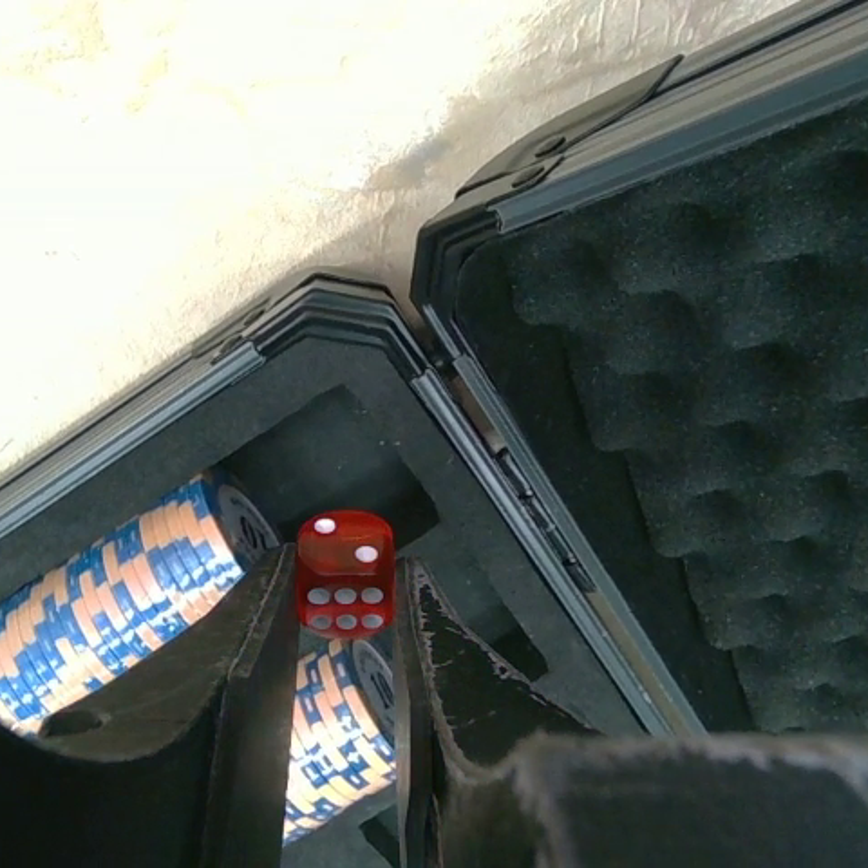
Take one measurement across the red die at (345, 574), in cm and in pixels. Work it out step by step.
True size ≈ 2.3 cm
Edge pixels: (345, 510), (345, 637)
Apparent size = 637 - 510 = 127 px
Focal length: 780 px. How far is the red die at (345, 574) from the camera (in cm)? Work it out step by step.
Depth = focal length × true size / apparent size = 780 × 2.3 / 127 = 14.1 cm
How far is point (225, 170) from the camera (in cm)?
19.0
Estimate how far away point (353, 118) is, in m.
0.19
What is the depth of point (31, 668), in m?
0.16
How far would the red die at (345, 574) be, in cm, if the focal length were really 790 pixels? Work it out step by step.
Depth = focal length × true size / apparent size = 790 × 2.3 / 127 = 14.3 cm
